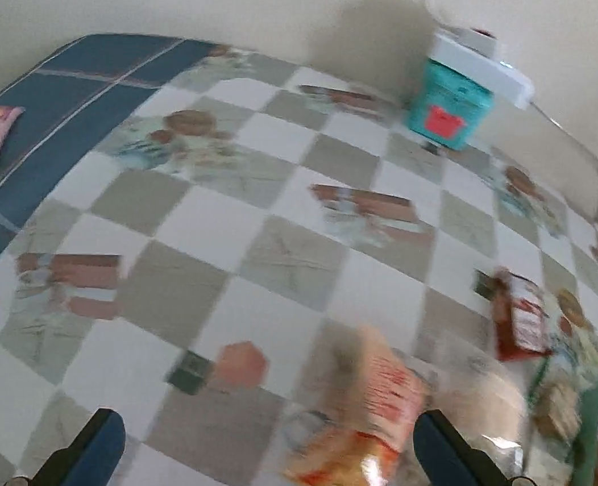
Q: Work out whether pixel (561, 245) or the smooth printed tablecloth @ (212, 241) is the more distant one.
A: The more distant is pixel (561, 245).
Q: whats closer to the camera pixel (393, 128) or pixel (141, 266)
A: Pixel (141, 266) is closer.
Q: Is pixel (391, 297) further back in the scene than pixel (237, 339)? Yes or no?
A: Yes.
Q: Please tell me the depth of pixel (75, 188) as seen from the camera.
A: The depth is 10.0 inches.
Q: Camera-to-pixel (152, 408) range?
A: Somewhere near 6.7 inches.
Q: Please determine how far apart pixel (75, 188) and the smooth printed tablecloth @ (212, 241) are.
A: About 5.4 inches, straight-line.
